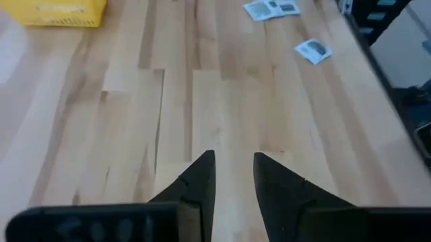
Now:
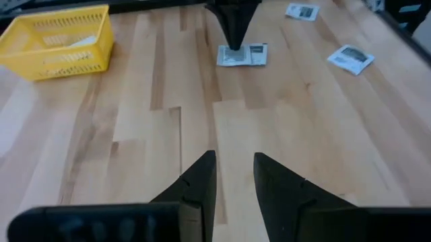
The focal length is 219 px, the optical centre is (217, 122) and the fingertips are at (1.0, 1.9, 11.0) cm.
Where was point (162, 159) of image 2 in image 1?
[144, 112]
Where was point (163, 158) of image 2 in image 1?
[145, 111]
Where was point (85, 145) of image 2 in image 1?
[76, 91]
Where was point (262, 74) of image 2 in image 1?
[239, 51]
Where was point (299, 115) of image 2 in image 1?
[262, 90]
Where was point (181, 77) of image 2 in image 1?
[168, 44]
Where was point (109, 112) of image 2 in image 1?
[100, 65]
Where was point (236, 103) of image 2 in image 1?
[212, 73]
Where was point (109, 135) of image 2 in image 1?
[99, 85]
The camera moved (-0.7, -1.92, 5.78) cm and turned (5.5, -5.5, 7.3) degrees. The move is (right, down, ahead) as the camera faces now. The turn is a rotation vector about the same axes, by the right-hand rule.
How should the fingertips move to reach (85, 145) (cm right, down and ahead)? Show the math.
Match in image 1: (76, 91)
Lens distortion: small
Without the rotation = (76, 91) rotated by (-5.5, 5.5, -7.3) degrees = (103, 129)
Disparity in x = 103 - 85 = 18 px
Pixels from centre = 103 - 217 = -114 px
Depth = (focal length * move right - pixels from centre * move ahead) / disparity = (219 * (-0.7) - (-114) * 5.78) / 18 = (-153.3 - (-658.92)) / 18 = 505.62 / 18 = 28.1 cm
Right of the camera ≈ -17.2 cm
Down from the camera ≈ 2.9 cm
Offset = (right, down, depth) - fingertips = (-17.2, 2.9, 28.1) - (1.0, 1.9, 11.0) = (-18.2, 1.0, 17.1) cm
Between the fingers? no
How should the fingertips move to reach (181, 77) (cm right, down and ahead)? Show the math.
Match in image 1: (168, 44)
Lens distortion: small
Without the rotation = (168, 44) rotated by (-5.5, 5.5, -7.3) degrees = (183, 73)
Disparity in y = 73 - 77 = -4 px, too small to triangulate
Estimated depth ≈ 33.1 cm
Right of the camera = (x - centre x) * depth / focal length = (181 - 217) * 33.1 / 219 = -5.4 cm
Down from the camera = (y - centre y) * depth / focal length = (77 - 122) * 33.1 / 219 = -6.8 cm
Offset = (right, down, depth) - fingertips = (-5.4, -6.8, 33.1) - (1.0, 1.9, 11.0) = (-6.4, -8.7, 22.1) cm
Between the fingers? no
